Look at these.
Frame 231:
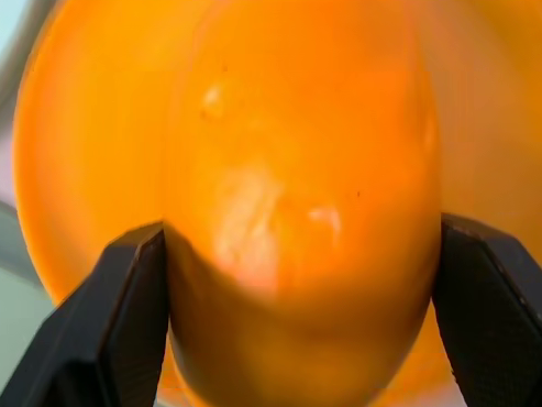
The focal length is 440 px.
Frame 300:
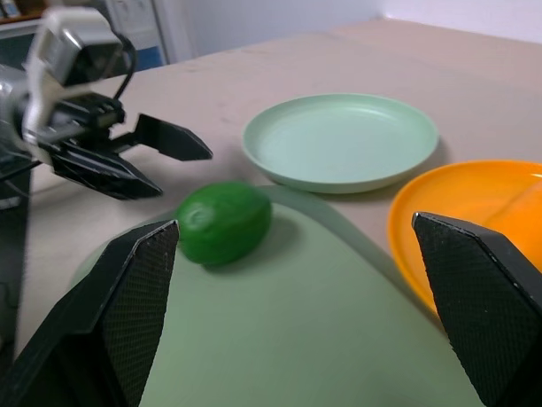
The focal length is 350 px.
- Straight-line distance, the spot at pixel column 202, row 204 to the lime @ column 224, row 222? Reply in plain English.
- They're about 1.9 cm apart.
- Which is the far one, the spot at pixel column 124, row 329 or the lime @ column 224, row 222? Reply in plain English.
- The lime @ column 224, row 222 sits farther back.
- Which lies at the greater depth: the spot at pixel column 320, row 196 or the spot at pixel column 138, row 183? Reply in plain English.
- The farther one is the spot at pixel column 320, row 196.
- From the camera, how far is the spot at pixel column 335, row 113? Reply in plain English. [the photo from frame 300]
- Looks like 43.3 cm.
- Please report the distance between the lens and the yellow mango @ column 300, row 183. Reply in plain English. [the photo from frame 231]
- Roughly 7.1 cm.
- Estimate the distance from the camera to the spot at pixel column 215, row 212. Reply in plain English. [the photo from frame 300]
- Maybe 22.4 cm.
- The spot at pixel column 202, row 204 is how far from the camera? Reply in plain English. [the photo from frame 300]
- Roughly 22.7 cm from the viewpoint.
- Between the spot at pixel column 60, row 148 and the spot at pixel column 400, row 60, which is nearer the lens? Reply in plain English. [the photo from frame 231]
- That's the spot at pixel column 400, row 60.
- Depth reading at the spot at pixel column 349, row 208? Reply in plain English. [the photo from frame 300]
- Close to 29.0 cm.
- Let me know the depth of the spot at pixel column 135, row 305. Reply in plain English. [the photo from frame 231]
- 6.8 cm from the camera.
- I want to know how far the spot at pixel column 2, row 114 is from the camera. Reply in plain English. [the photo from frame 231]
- It's roughly 17.7 cm from the lens.
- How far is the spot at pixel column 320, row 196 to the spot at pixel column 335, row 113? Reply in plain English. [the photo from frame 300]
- It's about 16.8 cm.
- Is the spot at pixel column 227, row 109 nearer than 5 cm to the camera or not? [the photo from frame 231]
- no
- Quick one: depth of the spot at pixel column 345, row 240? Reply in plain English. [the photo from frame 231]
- Roughly 7.0 cm.
